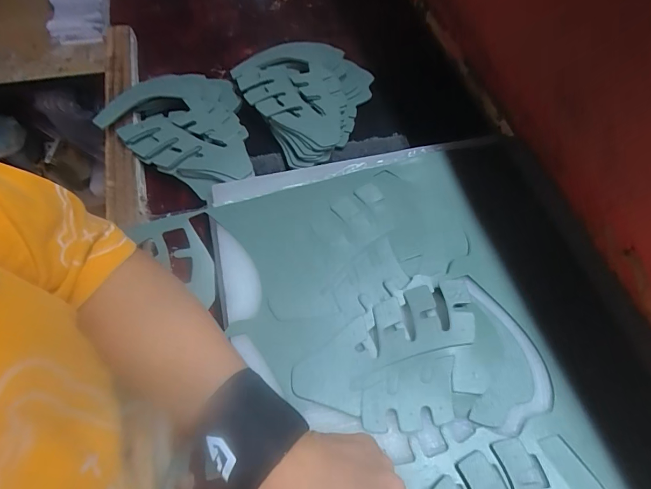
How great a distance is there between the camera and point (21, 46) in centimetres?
88.2

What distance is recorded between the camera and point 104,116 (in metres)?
0.461

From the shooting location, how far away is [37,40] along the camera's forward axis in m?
0.885

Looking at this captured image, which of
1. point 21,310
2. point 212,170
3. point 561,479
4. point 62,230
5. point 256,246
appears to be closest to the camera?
point 21,310

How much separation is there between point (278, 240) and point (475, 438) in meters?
0.225

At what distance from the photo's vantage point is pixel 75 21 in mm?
914

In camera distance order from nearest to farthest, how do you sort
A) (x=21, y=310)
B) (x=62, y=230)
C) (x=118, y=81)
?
(x=21, y=310)
(x=62, y=230)
(x=118, y=81)

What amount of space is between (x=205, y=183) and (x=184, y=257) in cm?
9.5

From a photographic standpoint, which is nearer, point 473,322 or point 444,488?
point 444,488

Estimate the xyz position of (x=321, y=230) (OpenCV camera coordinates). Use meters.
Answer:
(-0.004, -0.013, 0.367)

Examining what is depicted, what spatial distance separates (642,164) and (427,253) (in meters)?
0.165

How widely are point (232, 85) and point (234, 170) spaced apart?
0.143m

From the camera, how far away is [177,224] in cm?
37.0

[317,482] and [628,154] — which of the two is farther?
[628,154]

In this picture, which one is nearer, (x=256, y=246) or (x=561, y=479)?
(x=561, y=479)

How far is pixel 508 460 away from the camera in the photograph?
273 millimetres

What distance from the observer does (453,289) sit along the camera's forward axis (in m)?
0.327

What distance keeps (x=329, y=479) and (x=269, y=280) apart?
16.9 centimetres

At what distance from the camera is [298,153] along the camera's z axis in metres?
0.438

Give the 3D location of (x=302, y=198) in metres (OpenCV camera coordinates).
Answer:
(-0.023, -0.046, 0.383)

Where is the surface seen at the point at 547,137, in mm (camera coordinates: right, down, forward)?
(183, -88, 317)

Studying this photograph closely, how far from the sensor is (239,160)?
42.7 cm

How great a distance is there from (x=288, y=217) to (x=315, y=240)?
3.6cm
